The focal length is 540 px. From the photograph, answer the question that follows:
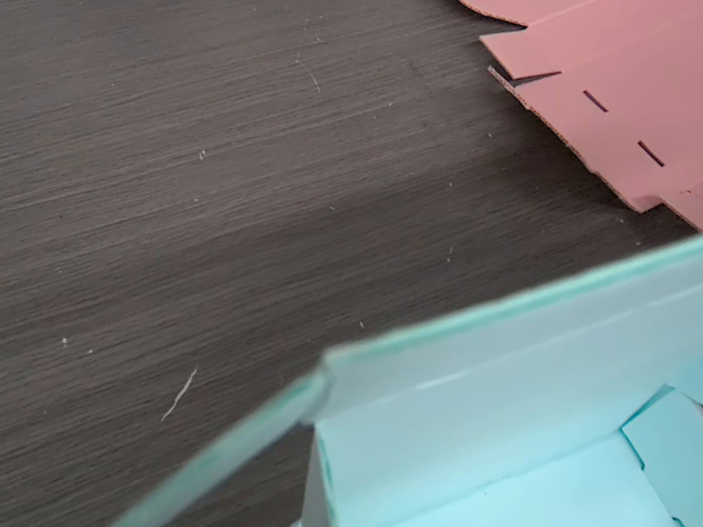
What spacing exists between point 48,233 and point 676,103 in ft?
1.187

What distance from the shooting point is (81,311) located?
0.239 m

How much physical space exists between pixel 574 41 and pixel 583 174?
103 millimetres

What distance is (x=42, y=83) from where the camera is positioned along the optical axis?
30.6 cm

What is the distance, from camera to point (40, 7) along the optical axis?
338 mm

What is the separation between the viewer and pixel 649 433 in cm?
21.3

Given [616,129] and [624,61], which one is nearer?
[616,129]

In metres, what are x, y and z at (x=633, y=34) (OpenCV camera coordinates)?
(0.187, -0.142, 0.369)

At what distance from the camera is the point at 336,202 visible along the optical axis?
0.282 metres

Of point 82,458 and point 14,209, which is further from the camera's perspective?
point 14,209

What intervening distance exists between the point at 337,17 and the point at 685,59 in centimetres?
22.7

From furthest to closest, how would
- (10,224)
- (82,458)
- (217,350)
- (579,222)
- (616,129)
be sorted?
1. (616,129)
2. (579,222)
3. (10,224)
4. (217,350)
5. (82,458)

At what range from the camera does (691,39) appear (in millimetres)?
372

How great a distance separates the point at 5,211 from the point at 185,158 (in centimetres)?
9.1

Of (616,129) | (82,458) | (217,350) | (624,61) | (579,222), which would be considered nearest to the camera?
(82,458)

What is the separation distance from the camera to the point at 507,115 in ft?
1.065

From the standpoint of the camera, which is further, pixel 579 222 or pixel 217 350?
pixel 579 222

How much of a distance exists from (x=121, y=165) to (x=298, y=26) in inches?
5.68

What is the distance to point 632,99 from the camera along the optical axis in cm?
33.7

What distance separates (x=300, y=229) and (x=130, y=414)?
111 millimetres

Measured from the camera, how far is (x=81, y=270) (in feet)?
0.818

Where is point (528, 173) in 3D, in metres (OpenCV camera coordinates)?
(0.097, -0.046, 0.303)

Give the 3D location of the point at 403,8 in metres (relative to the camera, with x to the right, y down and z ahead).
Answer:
(0.034, -0.160, 0.367)
